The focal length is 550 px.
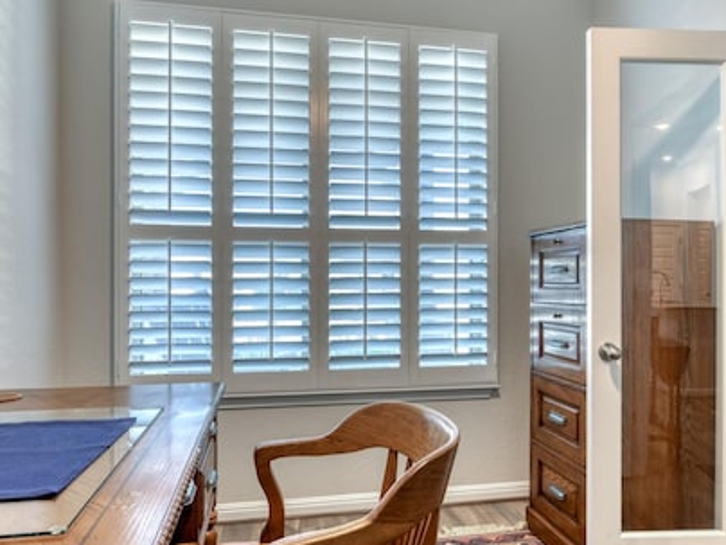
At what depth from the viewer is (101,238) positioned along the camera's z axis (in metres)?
2.49

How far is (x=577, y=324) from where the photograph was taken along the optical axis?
2151mm

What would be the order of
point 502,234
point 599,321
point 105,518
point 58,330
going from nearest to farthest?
point 105,518, point 599,321, point 58,330, point 502,234

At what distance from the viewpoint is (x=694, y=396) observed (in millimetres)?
2097

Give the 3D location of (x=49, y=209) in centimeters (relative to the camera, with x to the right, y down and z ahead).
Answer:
(-131, -26, 234)

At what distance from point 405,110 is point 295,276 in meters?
0.96

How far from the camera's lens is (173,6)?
2509 mm

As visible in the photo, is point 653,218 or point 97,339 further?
point 97,339

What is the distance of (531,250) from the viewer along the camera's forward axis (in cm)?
260

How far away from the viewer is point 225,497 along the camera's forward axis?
259cm

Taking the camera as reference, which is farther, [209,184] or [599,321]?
[209,184]

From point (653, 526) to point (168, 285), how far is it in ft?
7.23

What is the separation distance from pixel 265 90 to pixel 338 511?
2023mm

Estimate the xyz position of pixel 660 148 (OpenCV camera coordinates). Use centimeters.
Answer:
(116, -48, 216)

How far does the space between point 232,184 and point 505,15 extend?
5.41ft

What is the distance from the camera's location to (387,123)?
2.68 metres

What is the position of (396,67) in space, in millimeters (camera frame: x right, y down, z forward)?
(161, -988, 2694)

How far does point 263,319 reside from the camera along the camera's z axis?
2.56m

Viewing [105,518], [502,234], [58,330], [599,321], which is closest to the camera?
[105,518]

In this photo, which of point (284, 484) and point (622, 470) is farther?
point (284, 484)

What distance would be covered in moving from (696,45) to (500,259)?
1228mm

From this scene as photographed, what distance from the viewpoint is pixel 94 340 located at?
2.47 m

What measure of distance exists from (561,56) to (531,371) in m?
1.66
